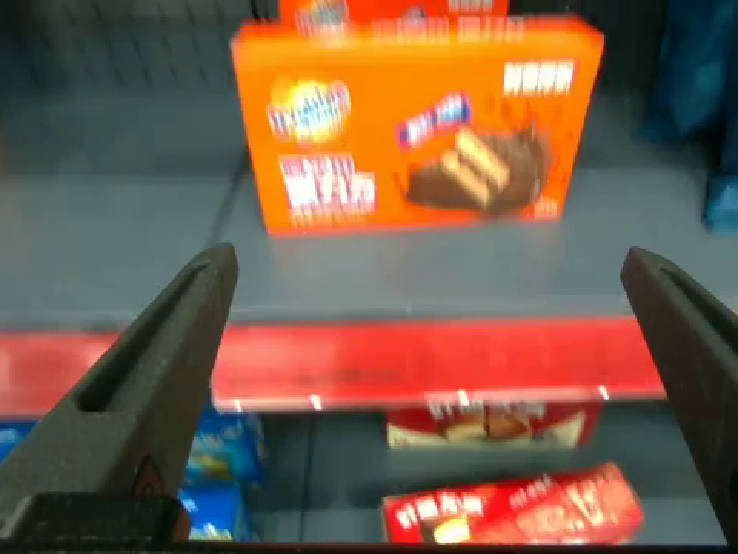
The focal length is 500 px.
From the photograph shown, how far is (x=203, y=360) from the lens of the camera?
10.2 centimetres

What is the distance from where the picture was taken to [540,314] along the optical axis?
26.5cm

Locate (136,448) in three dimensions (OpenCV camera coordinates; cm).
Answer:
(-3.3, 2.5, 7.4)

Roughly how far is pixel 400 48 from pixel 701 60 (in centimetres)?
25.0

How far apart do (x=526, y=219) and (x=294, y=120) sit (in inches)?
6.34

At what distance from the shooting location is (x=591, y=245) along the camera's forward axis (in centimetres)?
30.5

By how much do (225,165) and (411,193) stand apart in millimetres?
146

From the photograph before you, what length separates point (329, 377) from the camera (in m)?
0.276

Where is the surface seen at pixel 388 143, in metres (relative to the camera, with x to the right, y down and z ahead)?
(0.013, -0.084, 0.319)

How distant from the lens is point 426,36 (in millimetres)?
290

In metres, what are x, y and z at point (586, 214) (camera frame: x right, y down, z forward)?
(0.146, -0.042, 0.329)

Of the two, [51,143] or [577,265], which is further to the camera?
[51,143]

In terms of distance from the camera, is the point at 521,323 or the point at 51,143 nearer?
the point at 521,323

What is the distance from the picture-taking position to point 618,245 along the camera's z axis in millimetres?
303

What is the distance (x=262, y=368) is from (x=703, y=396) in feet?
0.723

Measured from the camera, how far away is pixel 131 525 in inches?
2.33

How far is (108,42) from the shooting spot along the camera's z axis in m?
0.468

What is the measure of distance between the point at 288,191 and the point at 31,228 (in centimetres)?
15.9

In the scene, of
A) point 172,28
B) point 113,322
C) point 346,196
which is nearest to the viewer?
point 113,322

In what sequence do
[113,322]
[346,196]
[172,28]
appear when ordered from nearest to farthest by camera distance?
[113,322], [346,196], [172,28]

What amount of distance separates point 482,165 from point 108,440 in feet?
0.990

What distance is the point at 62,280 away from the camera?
285 millimetres

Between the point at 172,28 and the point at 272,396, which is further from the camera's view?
the point at 172,28
